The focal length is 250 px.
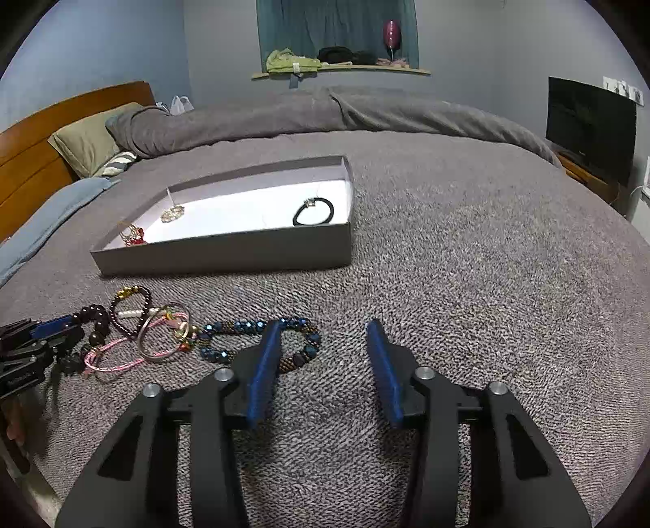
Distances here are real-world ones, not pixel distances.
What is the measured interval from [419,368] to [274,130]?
804mm

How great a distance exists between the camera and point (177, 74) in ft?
4.85

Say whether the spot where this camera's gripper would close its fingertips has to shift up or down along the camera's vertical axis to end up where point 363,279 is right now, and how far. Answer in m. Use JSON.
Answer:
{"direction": "up", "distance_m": 0.028}

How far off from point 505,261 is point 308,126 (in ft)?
2.30

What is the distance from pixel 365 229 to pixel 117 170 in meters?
1.14

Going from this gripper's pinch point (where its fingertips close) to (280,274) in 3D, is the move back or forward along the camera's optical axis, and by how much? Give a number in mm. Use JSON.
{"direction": "forward", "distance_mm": 50}

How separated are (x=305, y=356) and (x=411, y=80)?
8.101 ft

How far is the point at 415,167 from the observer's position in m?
0.37

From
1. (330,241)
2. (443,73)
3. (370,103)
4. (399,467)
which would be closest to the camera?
(399,467)

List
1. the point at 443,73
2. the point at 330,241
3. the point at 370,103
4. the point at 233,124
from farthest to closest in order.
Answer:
the point at 443,73 > the point at 233,124 > the point at 370,103 > the point at 330,241

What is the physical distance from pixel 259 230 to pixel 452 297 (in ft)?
0.44

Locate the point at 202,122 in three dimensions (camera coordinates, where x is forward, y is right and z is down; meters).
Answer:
(0.763, -0.454, -0.551)

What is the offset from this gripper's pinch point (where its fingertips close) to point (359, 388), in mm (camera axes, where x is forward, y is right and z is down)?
(-22, 17, 21)

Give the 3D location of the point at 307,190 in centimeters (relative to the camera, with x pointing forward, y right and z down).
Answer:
(30.8, -1.8, -9.6)

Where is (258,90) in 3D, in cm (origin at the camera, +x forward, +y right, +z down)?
(184.0, -58.7, -162.6)

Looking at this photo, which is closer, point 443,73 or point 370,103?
point 370,103

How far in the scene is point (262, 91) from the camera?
6.067ft

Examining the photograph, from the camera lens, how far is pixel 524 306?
125mm

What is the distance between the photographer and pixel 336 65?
1.69 meters

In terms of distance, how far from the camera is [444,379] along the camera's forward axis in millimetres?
70

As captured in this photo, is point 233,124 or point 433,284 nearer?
point 433,284

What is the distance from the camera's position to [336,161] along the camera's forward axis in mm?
311

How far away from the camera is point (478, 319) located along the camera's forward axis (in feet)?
0.41

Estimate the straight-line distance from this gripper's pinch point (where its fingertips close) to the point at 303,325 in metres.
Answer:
0.01

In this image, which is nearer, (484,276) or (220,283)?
(484,276)

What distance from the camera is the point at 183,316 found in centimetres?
14.4

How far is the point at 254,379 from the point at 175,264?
6.24 inches
